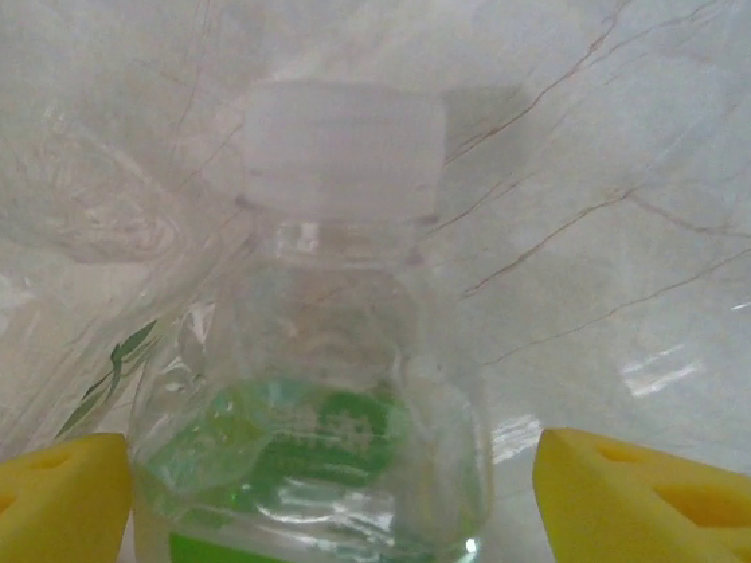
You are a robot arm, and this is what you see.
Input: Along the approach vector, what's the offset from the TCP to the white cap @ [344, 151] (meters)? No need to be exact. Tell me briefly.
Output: 0.04 meters forward.
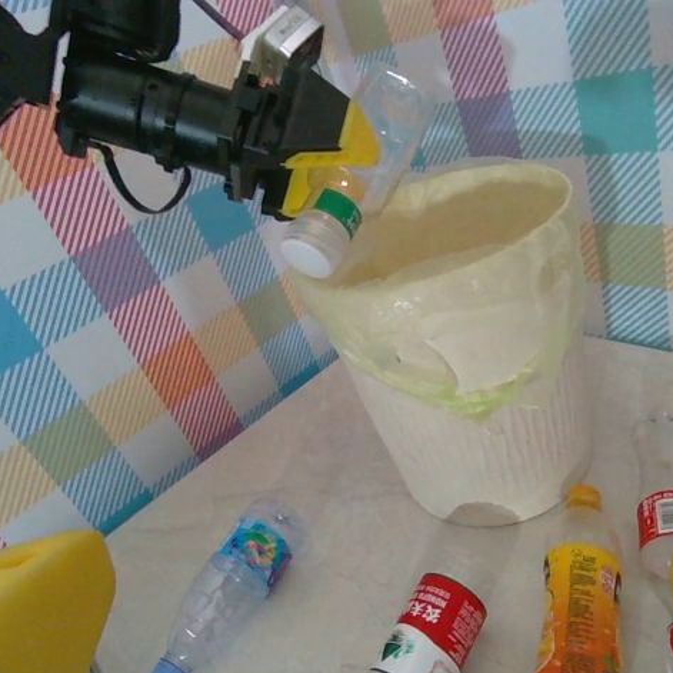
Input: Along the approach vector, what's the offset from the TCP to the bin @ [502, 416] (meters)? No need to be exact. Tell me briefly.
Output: 0.34 meters forward.
